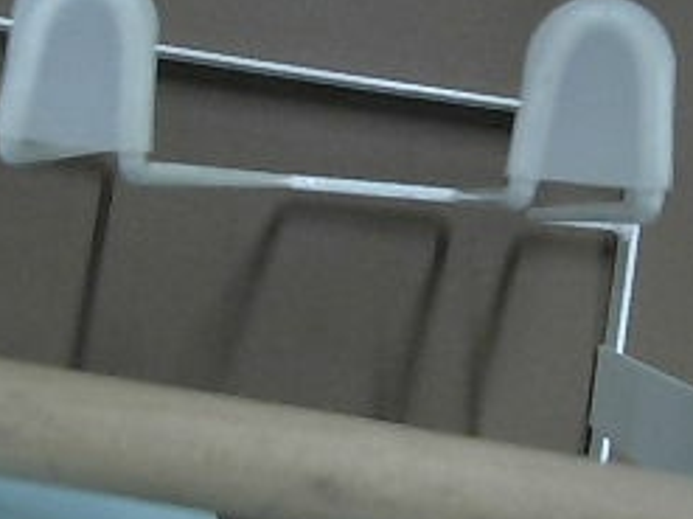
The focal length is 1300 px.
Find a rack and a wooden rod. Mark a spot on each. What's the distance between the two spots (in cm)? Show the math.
Rack: at (74, 57), depth ≈ 16.8 cm
Wooden rod: at (133, 447), depth ≈ 14.8 cm
Difference in the image plane ≈ 4.7 cm
Depth difference = 16.8 − 14.8 = 2.0 cm
Straight-line distance = √(difference in the image plane² + depth difference²) = √(4.7² + 2.0²) = 5.1 cm
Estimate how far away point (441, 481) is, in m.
0.15
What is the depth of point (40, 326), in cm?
32.0
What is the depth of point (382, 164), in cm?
32.4
